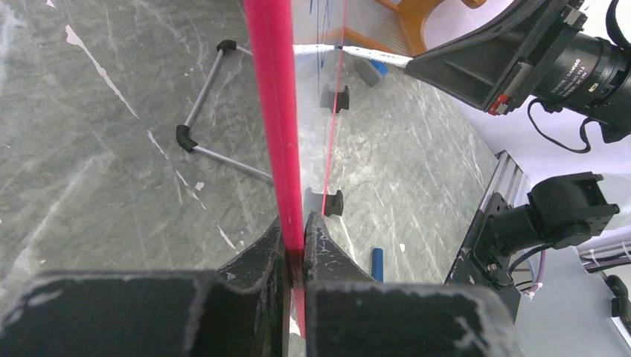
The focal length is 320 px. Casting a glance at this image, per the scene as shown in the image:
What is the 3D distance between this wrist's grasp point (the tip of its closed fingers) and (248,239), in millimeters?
140

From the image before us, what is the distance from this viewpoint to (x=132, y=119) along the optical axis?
0.264 m

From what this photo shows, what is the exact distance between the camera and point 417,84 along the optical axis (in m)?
0.611

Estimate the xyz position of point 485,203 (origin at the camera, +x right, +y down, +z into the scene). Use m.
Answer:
(0.293, 0.039, 0.548)

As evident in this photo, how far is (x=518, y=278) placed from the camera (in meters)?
0.499

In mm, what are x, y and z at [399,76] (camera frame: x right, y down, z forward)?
(153, -188, 579)

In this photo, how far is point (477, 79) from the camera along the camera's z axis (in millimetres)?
280

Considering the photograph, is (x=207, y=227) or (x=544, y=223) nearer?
(x=207, y=227)

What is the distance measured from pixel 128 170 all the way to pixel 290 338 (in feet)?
0.694

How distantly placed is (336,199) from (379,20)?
444mm

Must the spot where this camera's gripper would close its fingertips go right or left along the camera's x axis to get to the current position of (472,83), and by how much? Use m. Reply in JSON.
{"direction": "right", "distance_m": 0.147}

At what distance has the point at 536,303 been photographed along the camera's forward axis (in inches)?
19.85

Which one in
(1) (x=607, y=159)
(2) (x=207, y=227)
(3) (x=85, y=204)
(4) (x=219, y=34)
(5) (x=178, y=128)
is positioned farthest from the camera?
(1) (x=607, y=159)

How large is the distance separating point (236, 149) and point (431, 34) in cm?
59.2

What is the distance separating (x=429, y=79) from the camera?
30.3 centimetres

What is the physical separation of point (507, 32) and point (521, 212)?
12.64 inches

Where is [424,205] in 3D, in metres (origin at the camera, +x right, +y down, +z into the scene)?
(0.154, 0.035, 0.449)

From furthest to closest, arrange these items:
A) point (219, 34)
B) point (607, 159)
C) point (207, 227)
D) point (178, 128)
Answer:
point (607, 159) → point (219, 34) → point (178, 128) → point (207, 227)

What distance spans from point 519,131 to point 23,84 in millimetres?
803

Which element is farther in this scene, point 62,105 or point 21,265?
point 62,105

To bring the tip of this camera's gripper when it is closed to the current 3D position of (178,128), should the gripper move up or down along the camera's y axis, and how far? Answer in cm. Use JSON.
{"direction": "up", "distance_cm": 6.4}

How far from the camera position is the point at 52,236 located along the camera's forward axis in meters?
0.201

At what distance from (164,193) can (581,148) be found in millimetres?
772

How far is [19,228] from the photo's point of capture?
19.4 centimetres

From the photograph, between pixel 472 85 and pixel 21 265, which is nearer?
pixel 21 265

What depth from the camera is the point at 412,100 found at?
0.572 meters

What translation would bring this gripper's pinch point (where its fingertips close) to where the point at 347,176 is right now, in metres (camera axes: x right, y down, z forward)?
(0.046, -0.022, 0.234)
